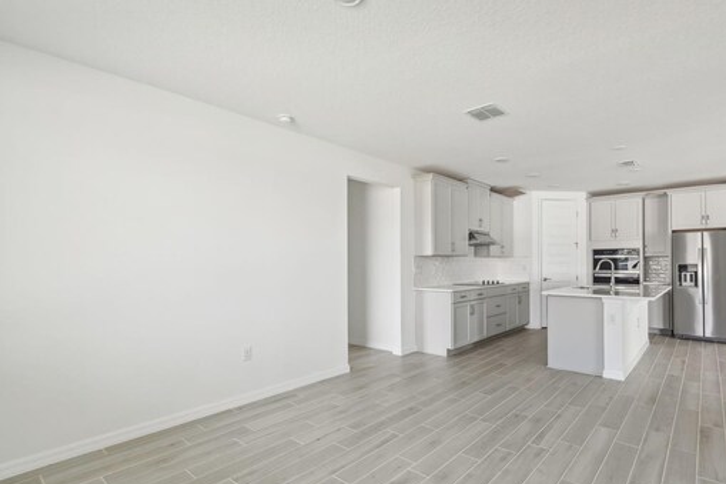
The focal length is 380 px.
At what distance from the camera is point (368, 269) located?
5.41m

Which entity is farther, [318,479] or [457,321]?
[457,321]

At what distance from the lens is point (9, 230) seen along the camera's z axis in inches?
98.4

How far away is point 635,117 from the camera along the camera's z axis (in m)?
3.18

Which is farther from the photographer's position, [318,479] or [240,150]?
[240,150]

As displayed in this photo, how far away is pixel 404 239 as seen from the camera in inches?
198

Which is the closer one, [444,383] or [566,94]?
[566,94]

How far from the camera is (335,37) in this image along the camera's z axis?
2.26 meters

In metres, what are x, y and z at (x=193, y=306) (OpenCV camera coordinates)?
(-1.33, 0.52, 3.20)

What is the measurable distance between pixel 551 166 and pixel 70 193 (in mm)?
4933

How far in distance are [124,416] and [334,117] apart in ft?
9.17

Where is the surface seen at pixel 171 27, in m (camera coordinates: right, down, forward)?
(-1.03, -1.17, 2.28)

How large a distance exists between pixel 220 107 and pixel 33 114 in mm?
1195

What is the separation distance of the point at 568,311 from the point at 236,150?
3.82 meters

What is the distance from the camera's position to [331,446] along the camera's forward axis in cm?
258

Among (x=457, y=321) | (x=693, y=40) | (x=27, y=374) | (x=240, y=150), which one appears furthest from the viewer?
(x=457, y=321)

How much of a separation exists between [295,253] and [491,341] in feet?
11.4

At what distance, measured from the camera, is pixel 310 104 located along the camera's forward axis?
322cm

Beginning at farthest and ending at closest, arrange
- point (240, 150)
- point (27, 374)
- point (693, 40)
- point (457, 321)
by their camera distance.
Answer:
1. point (457, 321)
2. point (240, 150)
3. point (27, 374)
4. point (693, 40)

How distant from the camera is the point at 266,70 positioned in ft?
8.88

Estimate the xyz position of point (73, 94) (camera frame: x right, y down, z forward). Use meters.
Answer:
(-1.86, -0.95, 2.75)

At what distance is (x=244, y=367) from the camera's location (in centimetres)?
346

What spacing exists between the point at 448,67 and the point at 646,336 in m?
4.76
